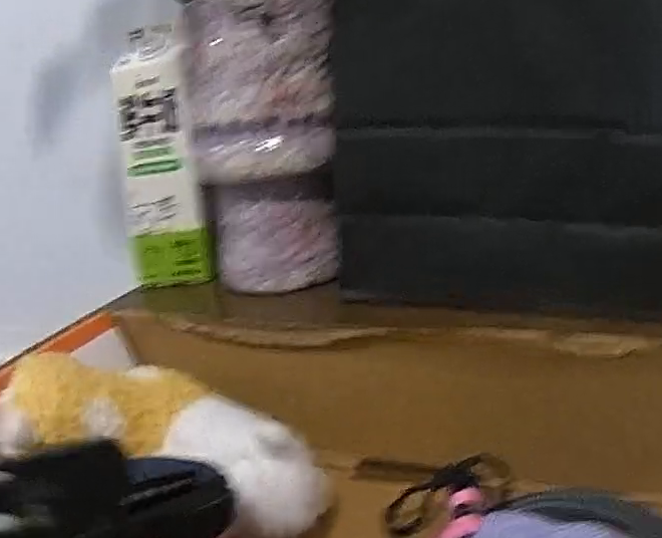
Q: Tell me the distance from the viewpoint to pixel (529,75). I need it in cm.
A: 47.1 centimetres.
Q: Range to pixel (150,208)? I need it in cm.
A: 66.7 centimetres.
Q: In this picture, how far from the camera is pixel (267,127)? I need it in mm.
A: 566 millimetres.
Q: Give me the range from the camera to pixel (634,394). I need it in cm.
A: 26.4 centimetres.
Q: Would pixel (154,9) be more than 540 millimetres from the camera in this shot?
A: Yep.
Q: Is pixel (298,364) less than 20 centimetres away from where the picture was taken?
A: Nope.
